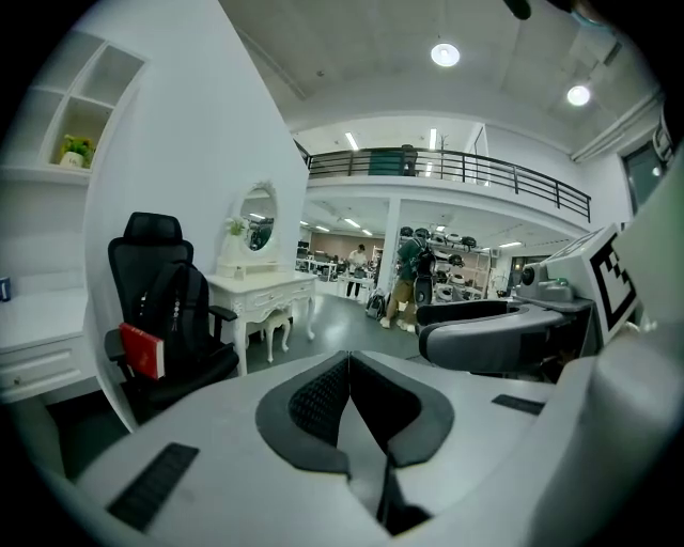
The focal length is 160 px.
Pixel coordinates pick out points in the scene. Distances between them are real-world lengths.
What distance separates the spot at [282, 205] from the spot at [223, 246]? ~0.7 meters
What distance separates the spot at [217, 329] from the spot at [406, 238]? ~3.4 meters
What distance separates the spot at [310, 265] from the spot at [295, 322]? ~3.7 meters
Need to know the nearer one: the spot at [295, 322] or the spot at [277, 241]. The spot at [277, 241], I think.
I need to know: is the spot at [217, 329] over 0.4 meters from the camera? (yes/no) yes
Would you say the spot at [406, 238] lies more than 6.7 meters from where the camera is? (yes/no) no
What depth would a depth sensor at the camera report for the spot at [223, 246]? It's roughly 1.0 meters from the lens.
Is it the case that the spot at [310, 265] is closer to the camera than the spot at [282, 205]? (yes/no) no
